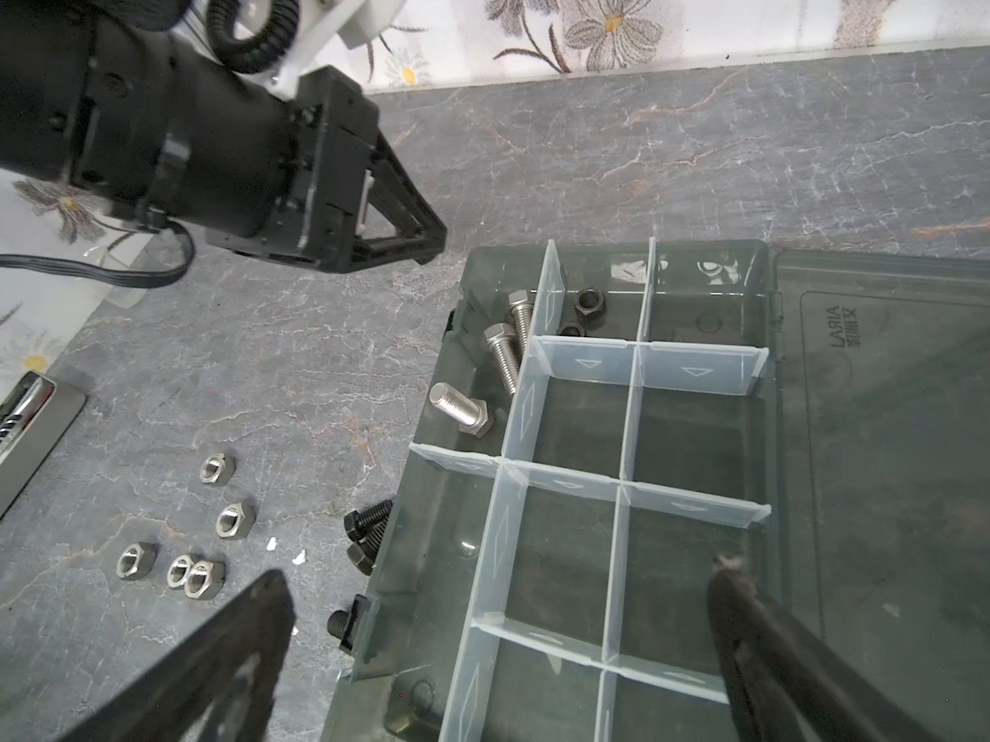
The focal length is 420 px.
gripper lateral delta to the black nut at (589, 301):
Right by 7 cm
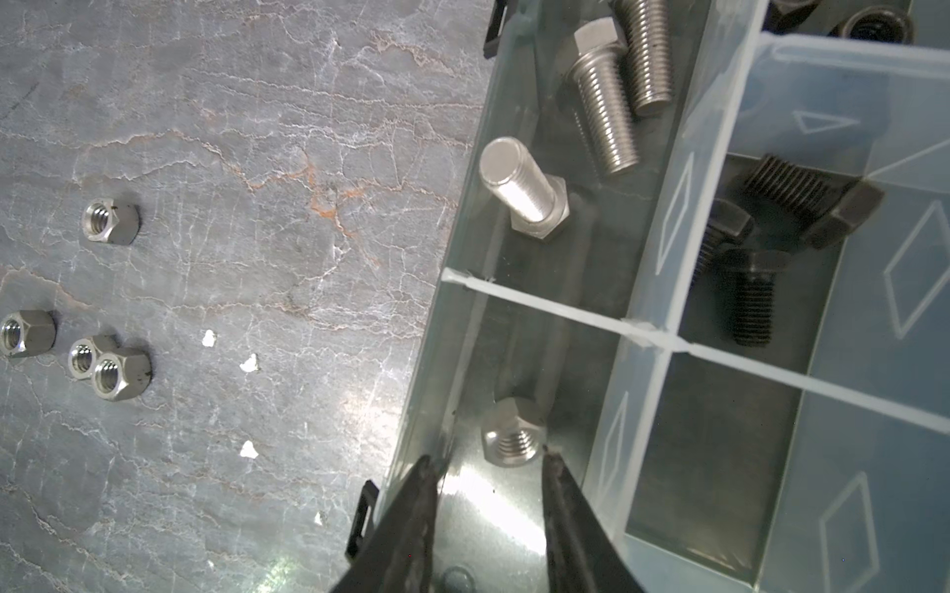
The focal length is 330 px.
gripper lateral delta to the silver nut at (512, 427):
Right by 1 cm
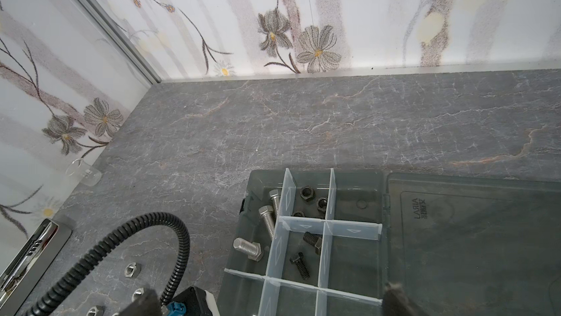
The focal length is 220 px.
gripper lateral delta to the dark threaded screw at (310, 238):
Right by 6 cm
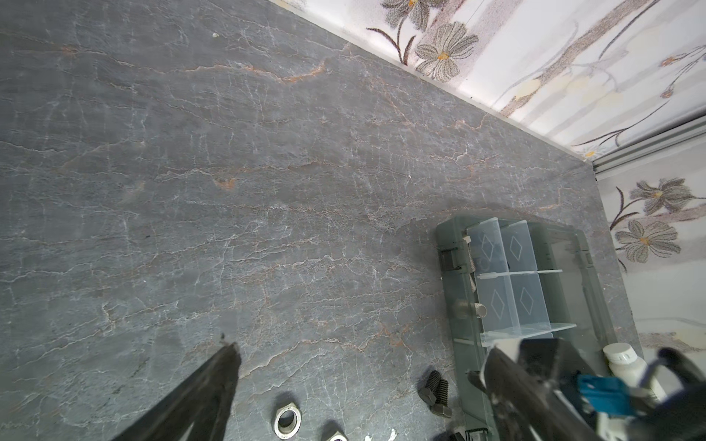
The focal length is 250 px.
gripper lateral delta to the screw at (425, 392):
Right by 7 cm
